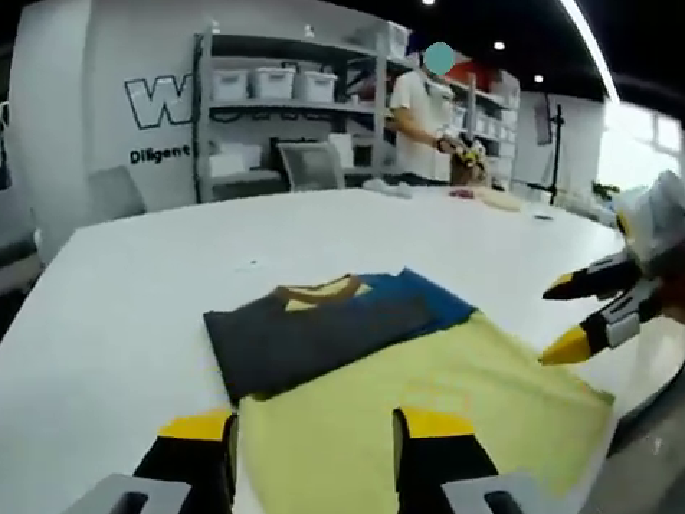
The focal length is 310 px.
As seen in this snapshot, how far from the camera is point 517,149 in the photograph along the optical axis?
4.499 metres

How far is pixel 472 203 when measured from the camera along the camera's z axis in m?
1.229

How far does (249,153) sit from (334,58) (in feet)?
4.081

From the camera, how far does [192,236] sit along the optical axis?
66.4 centimetres

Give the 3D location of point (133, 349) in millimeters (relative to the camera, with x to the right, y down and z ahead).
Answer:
(-249, 107, 290)

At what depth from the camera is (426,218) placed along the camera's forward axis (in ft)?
3.003

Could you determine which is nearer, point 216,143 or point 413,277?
point 413,277

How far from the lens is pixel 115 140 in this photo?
1816 millimetres

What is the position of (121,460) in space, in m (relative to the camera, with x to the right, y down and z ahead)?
(-0.179, 0.165, 0.159)

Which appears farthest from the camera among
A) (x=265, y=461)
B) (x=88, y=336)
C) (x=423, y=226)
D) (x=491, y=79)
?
(x=491, y=79)

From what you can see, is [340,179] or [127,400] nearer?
[127,400]

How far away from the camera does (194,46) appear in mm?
1912

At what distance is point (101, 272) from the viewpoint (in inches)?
18.28

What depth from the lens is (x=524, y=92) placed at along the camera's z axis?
4.459 metres

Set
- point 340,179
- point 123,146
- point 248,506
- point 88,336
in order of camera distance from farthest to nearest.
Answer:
point 123,146, point 340,179, point 88,336, point 248,506

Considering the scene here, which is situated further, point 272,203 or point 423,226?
point 272,203

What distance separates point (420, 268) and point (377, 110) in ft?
7.519

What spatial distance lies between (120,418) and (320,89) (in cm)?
242.4

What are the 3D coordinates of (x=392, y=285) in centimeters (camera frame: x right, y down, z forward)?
(7.7, 4.4, 46.6)

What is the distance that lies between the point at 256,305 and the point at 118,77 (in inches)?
101.14

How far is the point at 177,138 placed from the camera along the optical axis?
7.026ft

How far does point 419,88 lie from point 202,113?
1.346 meters

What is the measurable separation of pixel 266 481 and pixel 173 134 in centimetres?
263.0
